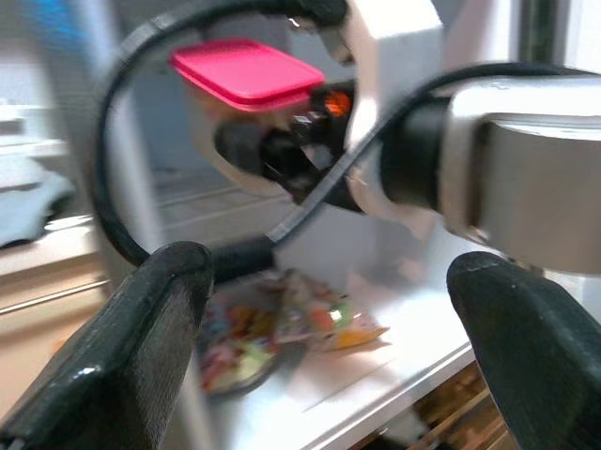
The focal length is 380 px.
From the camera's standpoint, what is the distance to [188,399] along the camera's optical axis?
0.249m

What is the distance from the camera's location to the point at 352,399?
36.3 cm

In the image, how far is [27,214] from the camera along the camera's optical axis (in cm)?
55.8

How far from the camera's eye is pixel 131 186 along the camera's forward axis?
0.641 ft

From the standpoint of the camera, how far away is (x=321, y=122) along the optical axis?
150 millimetres

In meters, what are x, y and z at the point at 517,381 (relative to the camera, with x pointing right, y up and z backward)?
(0.040, -0.030, -0.072)

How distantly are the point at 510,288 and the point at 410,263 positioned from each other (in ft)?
1.574

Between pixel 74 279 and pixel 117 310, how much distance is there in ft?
2.022

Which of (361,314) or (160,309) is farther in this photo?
(361,314)

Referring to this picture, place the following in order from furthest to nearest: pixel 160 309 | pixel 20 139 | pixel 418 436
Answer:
pixel 20 139
pixel 418 436
pixel 160 309

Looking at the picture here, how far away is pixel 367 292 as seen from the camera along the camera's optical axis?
1.788 feet

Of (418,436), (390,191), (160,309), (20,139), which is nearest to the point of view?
(160,309)

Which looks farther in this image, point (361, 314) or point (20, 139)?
point (20, 139)

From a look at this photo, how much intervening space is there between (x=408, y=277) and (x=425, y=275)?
2.9 cm

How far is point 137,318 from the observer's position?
63mm

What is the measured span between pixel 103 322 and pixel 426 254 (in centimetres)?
49.4

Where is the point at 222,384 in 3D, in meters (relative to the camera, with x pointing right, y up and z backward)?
(-0.078, -0.152, -0.363)

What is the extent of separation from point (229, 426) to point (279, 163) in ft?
0.908

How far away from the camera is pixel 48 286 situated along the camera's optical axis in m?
0.570

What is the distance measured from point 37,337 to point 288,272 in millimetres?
420

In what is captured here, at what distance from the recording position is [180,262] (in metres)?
0.084

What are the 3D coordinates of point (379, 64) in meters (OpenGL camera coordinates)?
(0.025, 0.054, -0.128)

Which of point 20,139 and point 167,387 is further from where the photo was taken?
point 20,139
